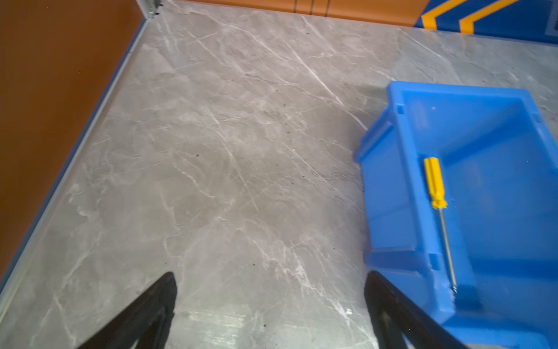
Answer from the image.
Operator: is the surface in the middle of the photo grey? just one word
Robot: yes
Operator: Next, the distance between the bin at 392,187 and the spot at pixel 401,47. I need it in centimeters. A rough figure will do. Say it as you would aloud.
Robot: thirty-four centimetres
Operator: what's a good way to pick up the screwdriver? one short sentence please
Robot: grip it by the handle and lift it straight up so it clears the sides.
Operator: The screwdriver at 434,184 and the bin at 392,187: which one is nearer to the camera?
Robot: the bin
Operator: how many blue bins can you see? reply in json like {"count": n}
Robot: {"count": 1}
